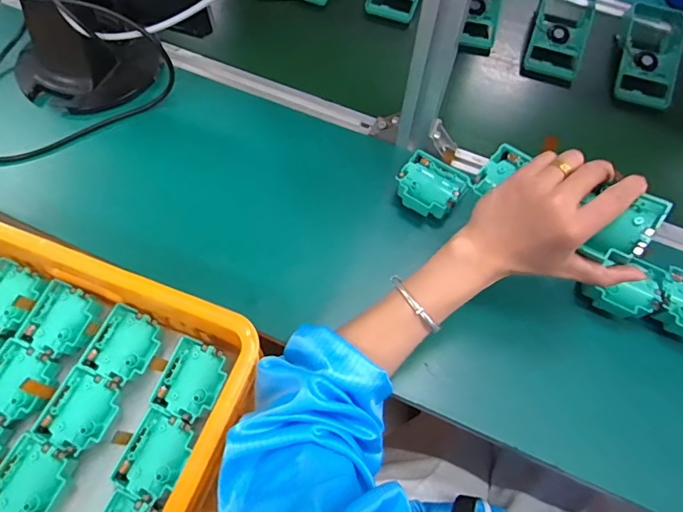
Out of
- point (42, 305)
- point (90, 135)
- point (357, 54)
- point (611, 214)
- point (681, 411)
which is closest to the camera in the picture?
point (611, 214)

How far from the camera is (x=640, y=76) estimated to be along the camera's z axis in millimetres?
681

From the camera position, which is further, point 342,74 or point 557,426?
point 342,74

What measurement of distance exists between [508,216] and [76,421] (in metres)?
0.460

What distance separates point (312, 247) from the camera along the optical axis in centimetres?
57.1

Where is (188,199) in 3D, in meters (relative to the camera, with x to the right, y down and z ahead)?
(-0.193, -0.071, 0.569)

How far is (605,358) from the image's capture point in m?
0.476

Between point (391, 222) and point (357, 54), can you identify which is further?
point (357, 54)

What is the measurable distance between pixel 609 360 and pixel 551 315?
2.88 inches

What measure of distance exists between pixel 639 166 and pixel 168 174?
70.0cm

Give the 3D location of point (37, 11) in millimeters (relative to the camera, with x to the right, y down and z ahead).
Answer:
(-389, -313, 576)

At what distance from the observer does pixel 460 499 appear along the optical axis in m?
0.523

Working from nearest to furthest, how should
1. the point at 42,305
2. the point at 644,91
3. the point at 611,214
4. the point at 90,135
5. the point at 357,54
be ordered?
the point at 611,214, the point at 42,305, the point at 90,135, the point at 644,91, the point at 357,54

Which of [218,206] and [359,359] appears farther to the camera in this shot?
[218,206]

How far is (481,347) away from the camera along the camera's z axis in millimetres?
478

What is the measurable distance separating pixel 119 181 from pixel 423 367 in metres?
0.434

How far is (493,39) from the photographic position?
0.720 meters

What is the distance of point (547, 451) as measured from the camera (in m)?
0.434

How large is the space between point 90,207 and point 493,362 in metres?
0.506

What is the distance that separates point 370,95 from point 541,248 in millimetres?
555

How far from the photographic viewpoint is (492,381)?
1.523 ft

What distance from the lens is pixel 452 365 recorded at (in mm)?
468

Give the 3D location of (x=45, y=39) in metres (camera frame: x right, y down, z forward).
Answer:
(-0.393, -0.288, 0.599)
